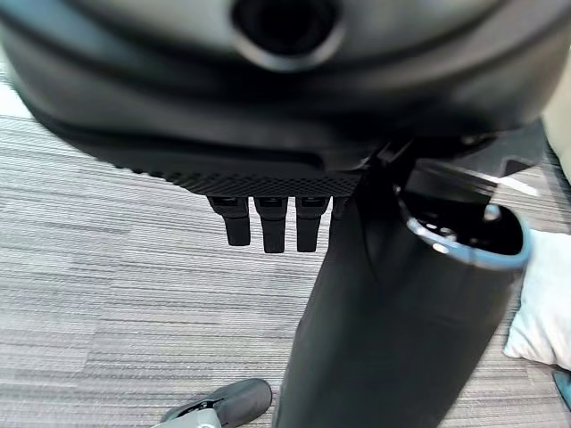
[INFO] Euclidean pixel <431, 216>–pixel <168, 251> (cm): 64
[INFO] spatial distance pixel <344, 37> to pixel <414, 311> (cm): 6
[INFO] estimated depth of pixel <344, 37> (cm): 4
